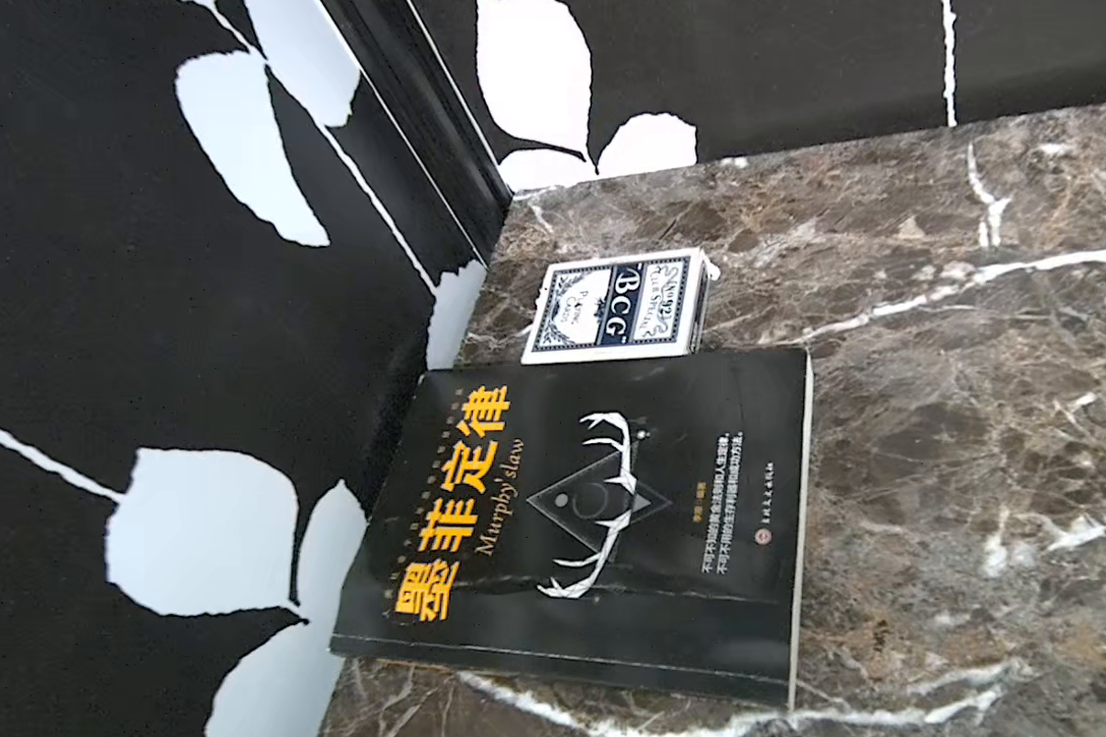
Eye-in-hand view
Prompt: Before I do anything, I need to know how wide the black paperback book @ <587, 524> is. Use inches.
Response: About 5.6in.

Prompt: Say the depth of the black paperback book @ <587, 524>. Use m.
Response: About 0.299m.

